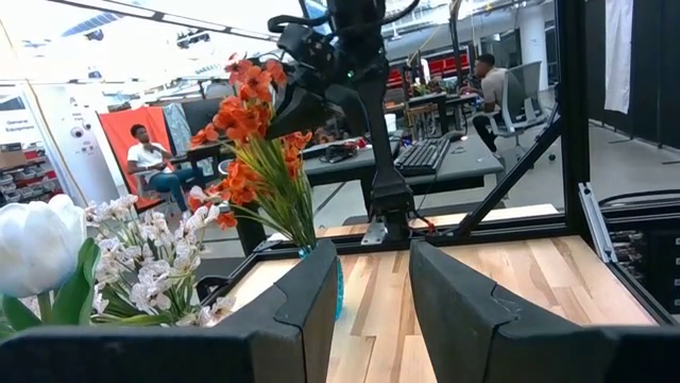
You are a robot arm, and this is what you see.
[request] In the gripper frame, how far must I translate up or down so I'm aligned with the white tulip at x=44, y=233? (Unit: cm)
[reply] down: 7.1cm
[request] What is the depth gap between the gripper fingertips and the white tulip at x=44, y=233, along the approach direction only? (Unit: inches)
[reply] 6.2in
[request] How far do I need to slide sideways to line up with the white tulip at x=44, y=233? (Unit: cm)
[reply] left: 25.9cm
